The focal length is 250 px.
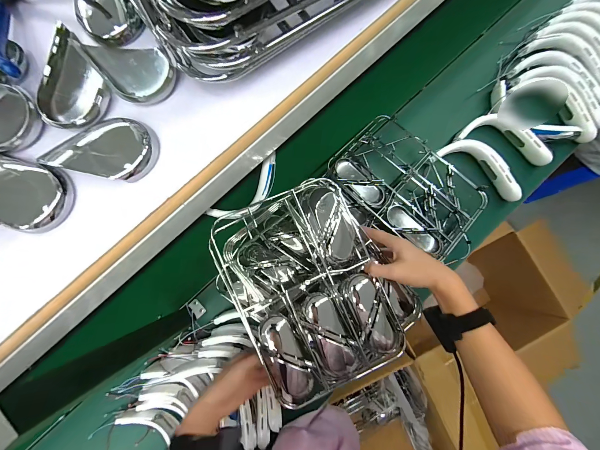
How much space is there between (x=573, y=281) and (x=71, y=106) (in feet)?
4.89

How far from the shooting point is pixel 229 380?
41.7 centimetres

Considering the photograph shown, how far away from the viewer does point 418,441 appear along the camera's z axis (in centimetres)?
101.6

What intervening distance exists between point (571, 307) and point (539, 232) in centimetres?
32.1

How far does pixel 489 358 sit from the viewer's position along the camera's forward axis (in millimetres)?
334

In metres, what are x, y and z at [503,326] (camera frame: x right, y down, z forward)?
(1.131, 0.564, 1.413)

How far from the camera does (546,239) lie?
102.9cm

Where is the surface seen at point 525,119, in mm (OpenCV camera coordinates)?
(602, -283, 681)

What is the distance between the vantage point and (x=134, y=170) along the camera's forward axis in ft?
0.62

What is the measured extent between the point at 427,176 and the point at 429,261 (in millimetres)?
345

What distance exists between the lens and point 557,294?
1.03 meters

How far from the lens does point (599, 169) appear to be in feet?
3.69

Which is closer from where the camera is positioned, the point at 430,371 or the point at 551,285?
the point at 430,371

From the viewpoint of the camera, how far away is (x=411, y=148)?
2.225 feet

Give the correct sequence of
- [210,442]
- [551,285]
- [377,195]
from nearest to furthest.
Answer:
[210,442], [377,195], [551,285]

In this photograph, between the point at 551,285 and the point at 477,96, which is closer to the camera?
the point at 477,96

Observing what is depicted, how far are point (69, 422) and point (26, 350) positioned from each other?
0.75 m

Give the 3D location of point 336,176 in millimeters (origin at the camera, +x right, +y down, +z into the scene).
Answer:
(83, -111, 581)

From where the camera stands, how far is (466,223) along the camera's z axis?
1.968 ft

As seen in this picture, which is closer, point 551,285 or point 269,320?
point 269,320

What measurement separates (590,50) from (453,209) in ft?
1.85

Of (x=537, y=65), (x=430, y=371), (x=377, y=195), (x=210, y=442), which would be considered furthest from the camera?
(x=430, y=371)

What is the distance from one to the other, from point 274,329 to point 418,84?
72.1 cm
